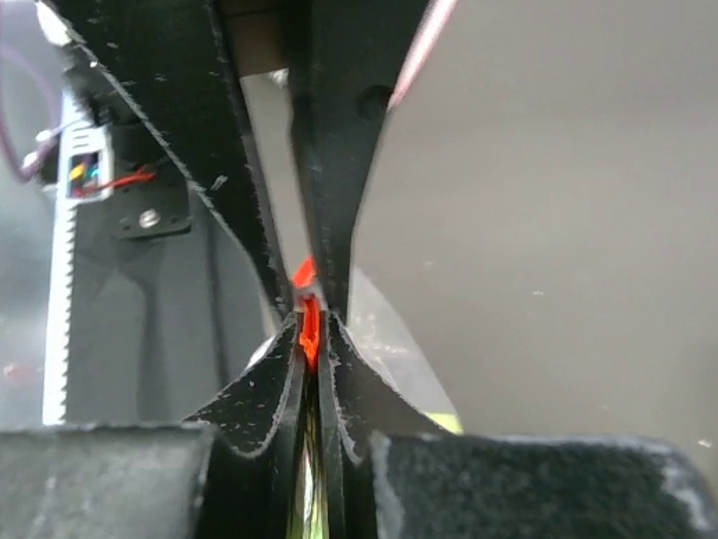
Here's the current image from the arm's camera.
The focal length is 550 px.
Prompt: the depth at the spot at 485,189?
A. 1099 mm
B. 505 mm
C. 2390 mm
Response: B. 505 mm

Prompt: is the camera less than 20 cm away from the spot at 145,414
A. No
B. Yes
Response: A. No

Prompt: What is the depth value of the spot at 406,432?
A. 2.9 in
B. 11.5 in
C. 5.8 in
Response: A. 2.9 in

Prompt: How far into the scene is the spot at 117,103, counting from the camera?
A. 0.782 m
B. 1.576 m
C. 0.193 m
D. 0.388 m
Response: D. 0.388 m

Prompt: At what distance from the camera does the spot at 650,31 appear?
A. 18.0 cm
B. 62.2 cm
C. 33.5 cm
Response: B. 62.2 cm

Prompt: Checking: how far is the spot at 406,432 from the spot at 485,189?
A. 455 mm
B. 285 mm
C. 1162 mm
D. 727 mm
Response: A. 455 mm

